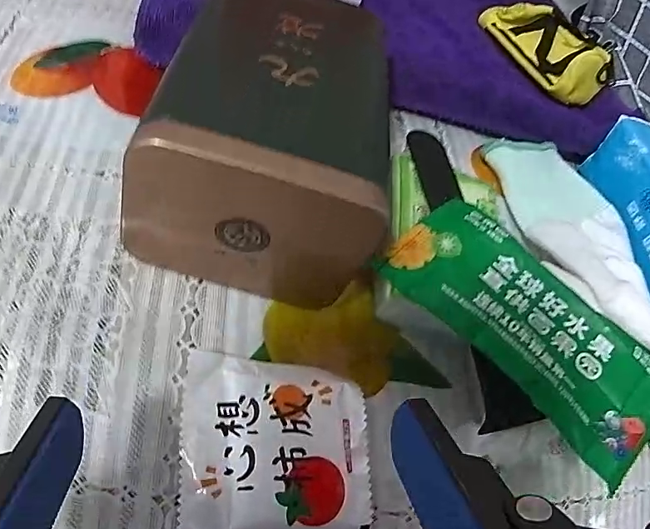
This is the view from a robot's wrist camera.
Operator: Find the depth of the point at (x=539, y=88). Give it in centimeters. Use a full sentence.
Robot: The distance from the camera to the point at (x=539, y=88) is 35.9 centimeters.
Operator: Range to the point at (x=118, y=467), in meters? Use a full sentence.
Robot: Measured from the camera, the point at (x=118, y=467) is 0.138 meters away.
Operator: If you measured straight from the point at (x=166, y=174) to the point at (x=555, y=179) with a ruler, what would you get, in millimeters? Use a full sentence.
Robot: From the point at (x=166, y=174) to the point at (x=555, y=179) it is 230 millimeters.
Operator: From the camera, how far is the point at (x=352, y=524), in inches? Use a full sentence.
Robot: From where the picture was taken, the point at (x=352, y=524) is about 6.1 inches away.
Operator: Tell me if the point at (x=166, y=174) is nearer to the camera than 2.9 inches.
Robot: no
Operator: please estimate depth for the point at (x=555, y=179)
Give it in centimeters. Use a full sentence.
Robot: The range from the camera to the point at (x=555, y=179) is 27.8 centimeters.
